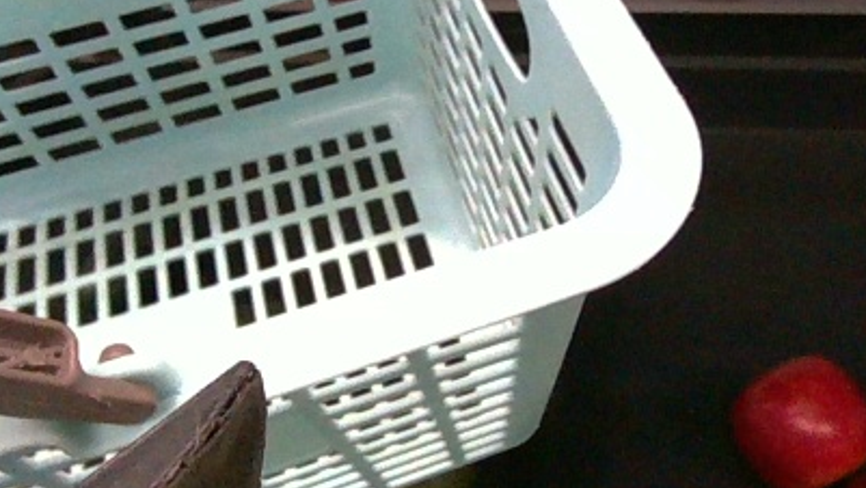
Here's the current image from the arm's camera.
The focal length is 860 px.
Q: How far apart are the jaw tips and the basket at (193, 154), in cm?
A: 37.5 centimeters
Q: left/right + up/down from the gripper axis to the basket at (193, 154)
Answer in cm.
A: left 18.4 centimeters, down 12.0 centimeters
